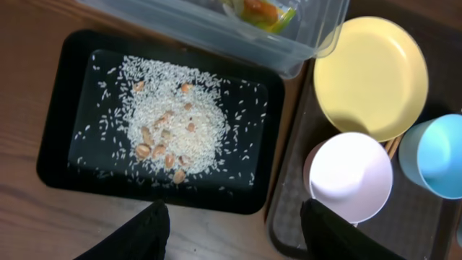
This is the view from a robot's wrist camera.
In the gripper frame, where vertically is the dark brown serving tray at (411, 227) compared with the gripper's line of pointing?
a: 22.8 cm up b: 22.8 cm down
-> b
Is the black tray at (220, 193) beyond where the jaws end up after a 8 cm advance along their pointing direction?
a: No b: Yes
-> b
Distance the end effector must still advance to come level with the dark brown serving tray at (411, 227)?
a: 13.4 cm b: 19.3 cm c: 27.8 cm d: 9.3 cm
-> b
Robot, how far forward along the tool axis is the light blue bowl at (430, 147) from your fingertips?
a: 113.1 cm b: 41.6 cm c: 68.6 cm d: 25.2 cm
-> d
Give the horizontal offset in the image from the fingertips to the light blue bowl at (430, 147).
a: 31.7 cm to the left b: 31.7 cm to the right
-> b
